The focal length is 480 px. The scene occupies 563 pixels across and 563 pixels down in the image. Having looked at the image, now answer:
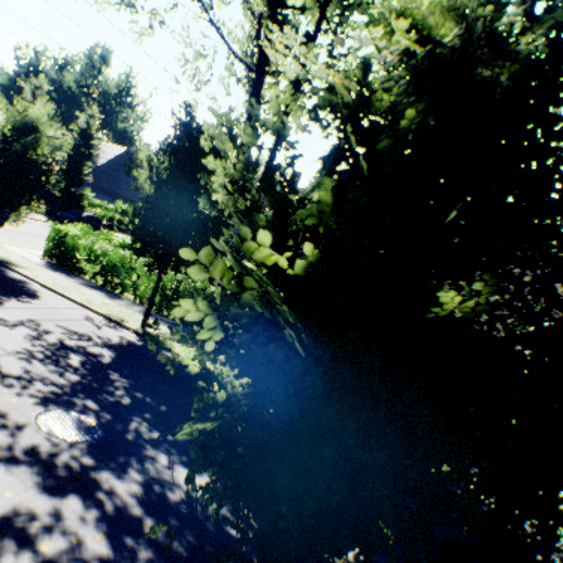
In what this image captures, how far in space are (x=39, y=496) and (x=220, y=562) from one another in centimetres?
445

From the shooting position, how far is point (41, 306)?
13694 millimetres

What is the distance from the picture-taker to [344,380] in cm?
329

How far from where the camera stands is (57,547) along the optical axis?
515cm

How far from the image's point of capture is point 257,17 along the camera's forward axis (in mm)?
23048

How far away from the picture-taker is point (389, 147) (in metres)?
2.65

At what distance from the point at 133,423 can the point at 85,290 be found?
10.2 metres

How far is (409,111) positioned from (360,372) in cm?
157

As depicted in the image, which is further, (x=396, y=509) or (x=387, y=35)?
(x=387, y=35)

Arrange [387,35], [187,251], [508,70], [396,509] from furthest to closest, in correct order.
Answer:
[508,70] > [387,35] > [396,509] > [187,251]

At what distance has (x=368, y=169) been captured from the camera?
3172mm

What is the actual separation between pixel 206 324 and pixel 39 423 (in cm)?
648

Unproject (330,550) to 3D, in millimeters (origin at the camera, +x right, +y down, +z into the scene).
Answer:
(316, 1847, 3385)

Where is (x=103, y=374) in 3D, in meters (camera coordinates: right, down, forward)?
(-4.13, 2.14, 10.57)

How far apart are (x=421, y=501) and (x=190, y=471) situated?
1.36 metres

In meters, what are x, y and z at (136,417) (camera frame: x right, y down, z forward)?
(-2.88, 2.68, 9.12)

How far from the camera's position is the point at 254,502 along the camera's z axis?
9.06 feet

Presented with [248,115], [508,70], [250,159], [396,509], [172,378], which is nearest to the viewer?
[396,509]

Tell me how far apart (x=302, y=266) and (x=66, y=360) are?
9574 mm

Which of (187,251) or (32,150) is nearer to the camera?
(187,251)

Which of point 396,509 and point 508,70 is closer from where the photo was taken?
point 396,509

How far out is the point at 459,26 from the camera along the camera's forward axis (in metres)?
2.72

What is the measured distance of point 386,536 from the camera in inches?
96.9
